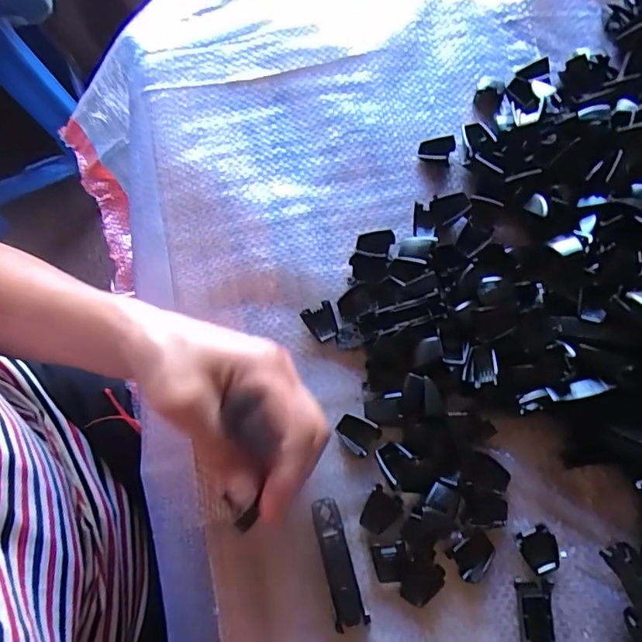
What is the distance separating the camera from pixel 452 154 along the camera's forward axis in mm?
326

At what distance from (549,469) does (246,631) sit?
185 millimetres

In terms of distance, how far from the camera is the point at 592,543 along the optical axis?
0.884 feet

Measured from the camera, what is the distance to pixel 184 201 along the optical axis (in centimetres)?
32.9

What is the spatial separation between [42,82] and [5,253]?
69.6 cm

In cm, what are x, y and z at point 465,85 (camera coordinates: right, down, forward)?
(10.0, -16.3, 34.8)

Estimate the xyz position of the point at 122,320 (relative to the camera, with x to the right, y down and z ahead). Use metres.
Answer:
(-0.104, 0.000, 0.264)

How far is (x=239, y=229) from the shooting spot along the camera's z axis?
32.1cm

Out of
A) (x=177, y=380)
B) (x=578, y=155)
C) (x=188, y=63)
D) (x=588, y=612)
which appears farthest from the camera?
(x=188, y=63)

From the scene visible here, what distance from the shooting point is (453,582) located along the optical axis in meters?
0.267

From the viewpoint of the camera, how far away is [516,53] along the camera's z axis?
1.159 feet

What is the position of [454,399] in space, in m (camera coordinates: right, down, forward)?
(0.079, 0.046, 0.295)

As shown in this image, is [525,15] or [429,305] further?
[525,15]

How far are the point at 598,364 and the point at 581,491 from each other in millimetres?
71

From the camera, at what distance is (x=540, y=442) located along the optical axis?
28.5cm

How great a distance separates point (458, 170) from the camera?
12.86 inches

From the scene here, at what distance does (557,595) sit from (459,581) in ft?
0.168

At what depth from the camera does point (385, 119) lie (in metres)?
0.339

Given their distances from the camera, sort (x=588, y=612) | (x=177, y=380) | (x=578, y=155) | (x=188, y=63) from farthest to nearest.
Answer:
(x=188, y=63) → (x=578, y=155) → (x=588, y=612) → (x=177, y=380)

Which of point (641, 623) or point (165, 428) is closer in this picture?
point (641, 623)

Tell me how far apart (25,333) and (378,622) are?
10.40 inches

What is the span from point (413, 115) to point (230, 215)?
0.143 meters

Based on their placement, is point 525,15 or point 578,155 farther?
point 525,15
